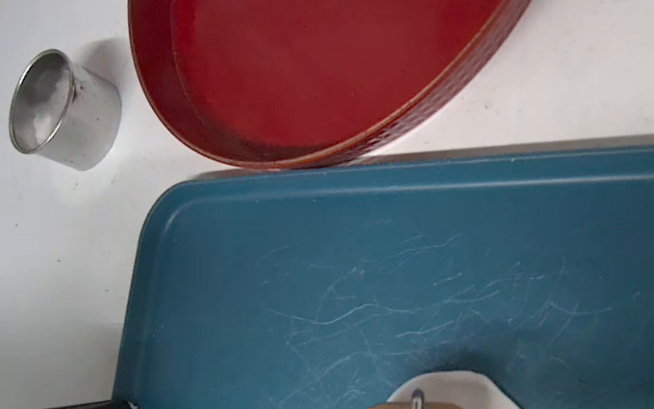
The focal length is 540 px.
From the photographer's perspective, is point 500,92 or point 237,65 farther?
point 237,65

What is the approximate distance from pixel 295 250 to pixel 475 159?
110 mm

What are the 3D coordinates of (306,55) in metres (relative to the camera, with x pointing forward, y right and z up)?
(0.340, -0.008, 0.078)

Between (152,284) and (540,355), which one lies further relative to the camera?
(152,284)

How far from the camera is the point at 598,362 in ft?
0.629

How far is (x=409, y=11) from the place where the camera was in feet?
0.986

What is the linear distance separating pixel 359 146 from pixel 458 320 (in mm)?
96

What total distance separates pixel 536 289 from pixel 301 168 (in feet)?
0.484

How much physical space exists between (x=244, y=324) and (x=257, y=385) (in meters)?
0.033

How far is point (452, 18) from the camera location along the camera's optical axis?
0.926 ft

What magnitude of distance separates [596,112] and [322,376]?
6.85 inches

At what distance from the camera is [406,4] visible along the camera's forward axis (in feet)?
0.994

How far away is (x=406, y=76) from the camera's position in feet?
0.950

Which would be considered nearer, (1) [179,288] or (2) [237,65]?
(1) [179,288]

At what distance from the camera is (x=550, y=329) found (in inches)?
8.15

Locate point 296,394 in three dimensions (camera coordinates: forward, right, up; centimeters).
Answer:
(27.6, -1.5, -9.1)

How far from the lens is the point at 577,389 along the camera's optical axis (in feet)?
0.635

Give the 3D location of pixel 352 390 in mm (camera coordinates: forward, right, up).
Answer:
(257, 13, -84)

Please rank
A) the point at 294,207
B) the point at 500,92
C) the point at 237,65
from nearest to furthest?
the point at 500,92 → the point at 294,207 → the point at 237,65

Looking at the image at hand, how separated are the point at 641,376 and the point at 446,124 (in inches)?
5.73

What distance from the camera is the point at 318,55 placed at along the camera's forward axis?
13.15 inches

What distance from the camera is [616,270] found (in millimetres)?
198

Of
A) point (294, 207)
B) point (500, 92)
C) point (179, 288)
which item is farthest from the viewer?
point (179, 288)
